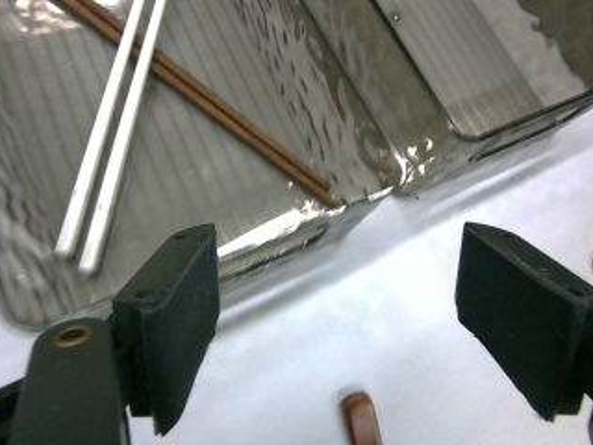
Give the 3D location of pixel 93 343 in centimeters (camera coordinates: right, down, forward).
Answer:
(-3.2, 1.9, 6.4)

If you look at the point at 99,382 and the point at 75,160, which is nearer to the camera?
the point at 99,382

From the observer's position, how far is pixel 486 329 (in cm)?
9.1

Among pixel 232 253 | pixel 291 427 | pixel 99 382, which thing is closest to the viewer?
pixel 99 382

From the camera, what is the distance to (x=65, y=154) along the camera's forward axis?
22.4 centimetres

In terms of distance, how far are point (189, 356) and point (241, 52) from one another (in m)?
0.229

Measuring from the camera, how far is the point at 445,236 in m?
0.249

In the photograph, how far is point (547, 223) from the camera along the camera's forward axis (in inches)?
10.44

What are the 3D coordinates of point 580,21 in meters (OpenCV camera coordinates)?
(0.182, -0.128, 0.250)

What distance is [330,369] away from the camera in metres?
0.213

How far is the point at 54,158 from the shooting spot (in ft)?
0.728

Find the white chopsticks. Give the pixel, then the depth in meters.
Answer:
(123,136), 0.222 meters

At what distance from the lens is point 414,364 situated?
0.726ft

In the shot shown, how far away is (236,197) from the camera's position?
9.13 inches

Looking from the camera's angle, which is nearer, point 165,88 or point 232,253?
point 232,253

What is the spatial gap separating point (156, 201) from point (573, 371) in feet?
0.666

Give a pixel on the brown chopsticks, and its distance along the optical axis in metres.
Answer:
(221, 115), 0.242 metres

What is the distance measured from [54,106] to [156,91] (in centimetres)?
5.6

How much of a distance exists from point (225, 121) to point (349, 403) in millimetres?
172
